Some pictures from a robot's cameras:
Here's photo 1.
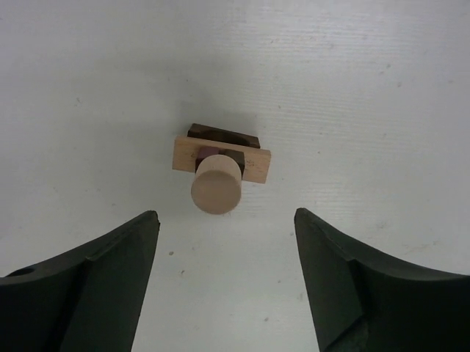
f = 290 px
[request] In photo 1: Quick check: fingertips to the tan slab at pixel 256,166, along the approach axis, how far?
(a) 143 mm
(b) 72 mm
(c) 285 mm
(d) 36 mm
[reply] b
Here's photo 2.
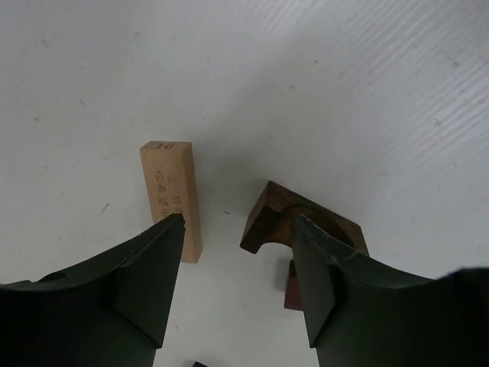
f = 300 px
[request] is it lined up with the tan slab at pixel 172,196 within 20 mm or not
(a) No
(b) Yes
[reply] a
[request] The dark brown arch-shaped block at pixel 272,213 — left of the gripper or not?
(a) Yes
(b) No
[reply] b
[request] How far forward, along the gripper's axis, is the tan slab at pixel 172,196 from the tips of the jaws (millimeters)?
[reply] 20 mm
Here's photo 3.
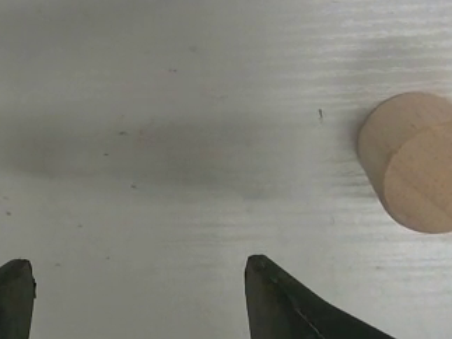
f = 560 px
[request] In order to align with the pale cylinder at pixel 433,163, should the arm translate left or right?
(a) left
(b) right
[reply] b
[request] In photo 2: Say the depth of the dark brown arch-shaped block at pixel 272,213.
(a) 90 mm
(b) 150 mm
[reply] b
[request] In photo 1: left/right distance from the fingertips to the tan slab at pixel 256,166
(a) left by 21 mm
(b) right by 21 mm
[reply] b
